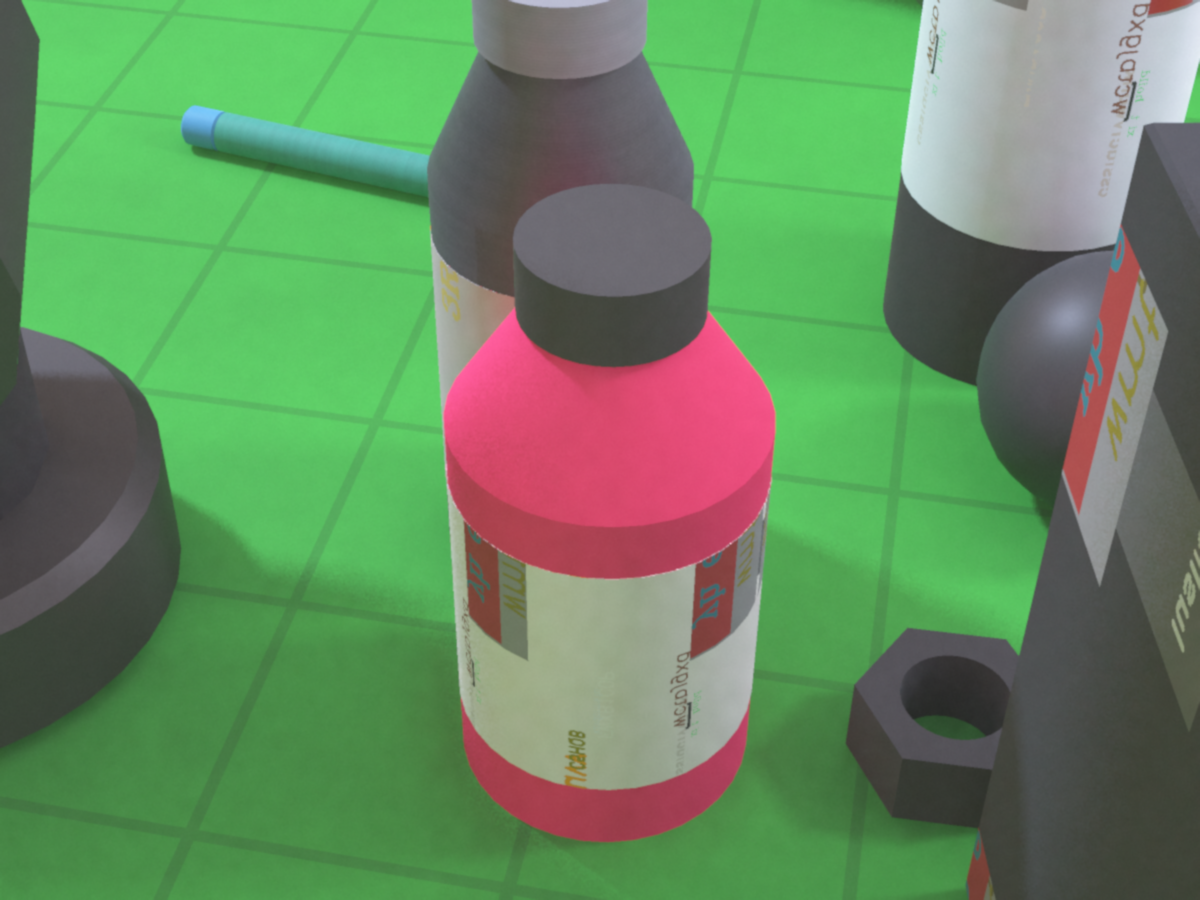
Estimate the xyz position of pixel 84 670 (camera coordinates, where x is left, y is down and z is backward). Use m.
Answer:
(0.097, 0.041, -0.341)

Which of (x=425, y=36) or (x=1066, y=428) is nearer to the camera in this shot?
(x=1066, y=428)

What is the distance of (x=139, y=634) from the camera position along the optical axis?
35.3 cm

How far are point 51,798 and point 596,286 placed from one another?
150 millimetres

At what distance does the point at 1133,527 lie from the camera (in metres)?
0.225

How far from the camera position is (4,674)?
12.87 inches

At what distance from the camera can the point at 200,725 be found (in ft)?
1.136

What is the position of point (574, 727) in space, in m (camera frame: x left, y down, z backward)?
(0.004, 0.047, -0.307)

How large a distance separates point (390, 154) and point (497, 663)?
213 mm

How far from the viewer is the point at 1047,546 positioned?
264 millimetres

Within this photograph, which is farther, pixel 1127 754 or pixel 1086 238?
pixel 1086 238

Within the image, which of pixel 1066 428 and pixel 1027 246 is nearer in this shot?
pixel 1066 428

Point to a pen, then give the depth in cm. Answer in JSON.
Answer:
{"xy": [306, 150], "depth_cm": 48.7}

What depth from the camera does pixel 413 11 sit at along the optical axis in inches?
22.24

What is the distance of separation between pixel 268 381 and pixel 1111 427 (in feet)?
0.789

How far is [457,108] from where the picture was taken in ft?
1.050

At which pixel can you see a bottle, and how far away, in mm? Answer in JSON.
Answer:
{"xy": [608, 524], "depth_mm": 275}

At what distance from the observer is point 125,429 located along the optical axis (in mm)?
358

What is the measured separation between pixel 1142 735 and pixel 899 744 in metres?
0.102
